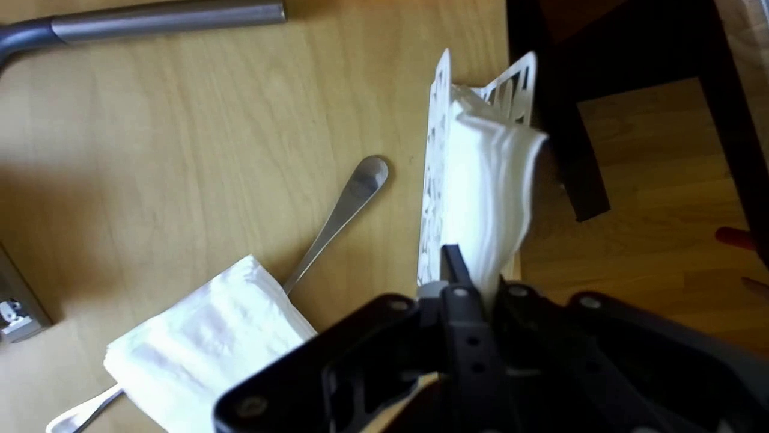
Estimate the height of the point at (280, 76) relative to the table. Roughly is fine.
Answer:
Its height is 0 millimetres.
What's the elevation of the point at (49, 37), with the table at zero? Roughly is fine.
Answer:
Its height is 22 millimetres.
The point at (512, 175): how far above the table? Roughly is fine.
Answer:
It's 196 millimetres up.
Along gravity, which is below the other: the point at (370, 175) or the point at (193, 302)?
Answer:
It's the point at (370, 175).
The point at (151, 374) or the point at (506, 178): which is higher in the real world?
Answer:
The point at (506, 178) is higher.
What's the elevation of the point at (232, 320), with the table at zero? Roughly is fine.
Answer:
It's 32 millimetres up.
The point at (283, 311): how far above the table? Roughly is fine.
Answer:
Its height is 33 millimetres.
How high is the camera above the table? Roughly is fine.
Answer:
It's 343 millimetres up.
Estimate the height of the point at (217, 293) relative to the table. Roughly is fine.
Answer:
Its height is 33 millimetres.
